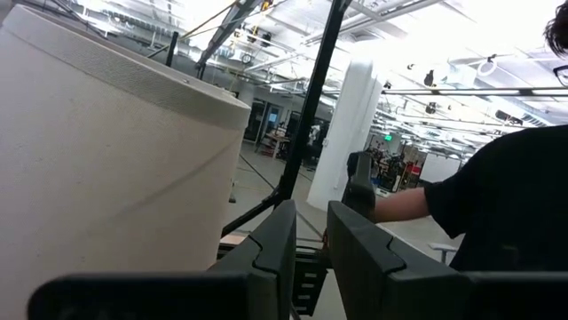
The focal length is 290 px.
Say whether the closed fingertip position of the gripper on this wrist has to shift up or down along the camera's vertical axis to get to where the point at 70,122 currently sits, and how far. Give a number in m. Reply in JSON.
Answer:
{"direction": "up", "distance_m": 0.039}

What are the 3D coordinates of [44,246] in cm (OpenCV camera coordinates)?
(-12.4, 4.3, 14.6)

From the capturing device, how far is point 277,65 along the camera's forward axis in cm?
474.3

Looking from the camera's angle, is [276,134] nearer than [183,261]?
No

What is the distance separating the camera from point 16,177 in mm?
138

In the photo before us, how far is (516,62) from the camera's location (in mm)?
3239

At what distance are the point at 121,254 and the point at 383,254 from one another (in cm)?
15.6

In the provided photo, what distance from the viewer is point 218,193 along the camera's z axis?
0.210m

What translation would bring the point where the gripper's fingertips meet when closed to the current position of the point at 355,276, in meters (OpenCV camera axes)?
(0.008, 0.010, -0.036)

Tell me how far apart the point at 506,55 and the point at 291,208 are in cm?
404.5

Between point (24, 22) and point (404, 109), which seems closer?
point (24, 22)

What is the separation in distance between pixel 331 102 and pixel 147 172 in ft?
14.957

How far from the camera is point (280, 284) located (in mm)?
55

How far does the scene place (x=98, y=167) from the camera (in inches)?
5.71

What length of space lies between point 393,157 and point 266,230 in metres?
4.952

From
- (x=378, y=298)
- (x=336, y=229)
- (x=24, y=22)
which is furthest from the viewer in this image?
(x=24, y=22)

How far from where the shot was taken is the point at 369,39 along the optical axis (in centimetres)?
373.4

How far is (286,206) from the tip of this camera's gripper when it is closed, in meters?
0.015

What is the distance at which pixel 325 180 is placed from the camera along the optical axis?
362.1 cm

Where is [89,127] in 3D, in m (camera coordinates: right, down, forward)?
(-0.096, -0.017, 0.139)

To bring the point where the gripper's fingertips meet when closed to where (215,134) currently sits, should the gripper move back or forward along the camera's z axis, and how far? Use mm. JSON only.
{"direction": "forward", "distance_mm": 68}

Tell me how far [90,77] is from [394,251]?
149mm

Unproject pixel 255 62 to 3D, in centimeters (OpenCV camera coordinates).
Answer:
(-51.7, -166.0, 475.9)

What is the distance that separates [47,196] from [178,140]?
0.069 m

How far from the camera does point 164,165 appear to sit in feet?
0.528

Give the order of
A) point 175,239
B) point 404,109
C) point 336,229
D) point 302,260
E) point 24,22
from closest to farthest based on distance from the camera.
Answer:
point 336,229 → point 24,22 → point 175,239 → point 302,260 → point 404,109

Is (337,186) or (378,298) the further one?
(337,186)
